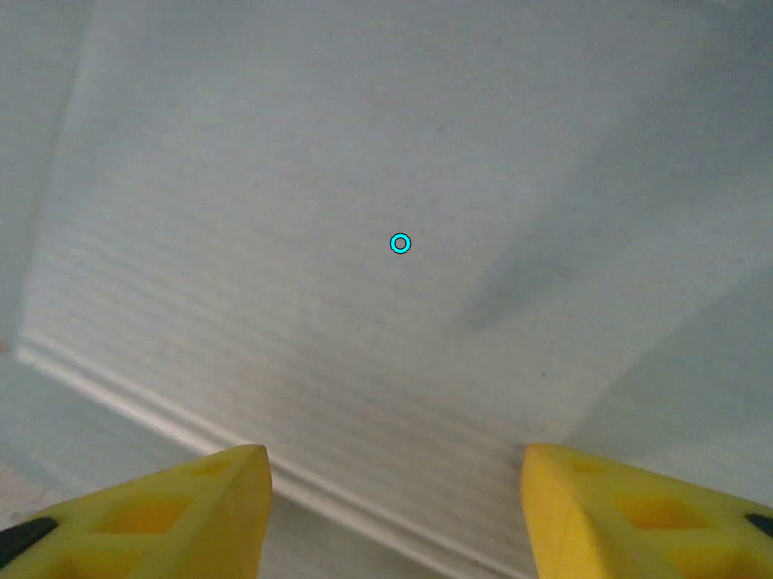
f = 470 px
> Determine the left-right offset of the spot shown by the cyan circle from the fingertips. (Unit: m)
0.001 to the right
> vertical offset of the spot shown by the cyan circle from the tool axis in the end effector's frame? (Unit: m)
0.038 up
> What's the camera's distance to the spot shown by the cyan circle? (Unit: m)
0.100
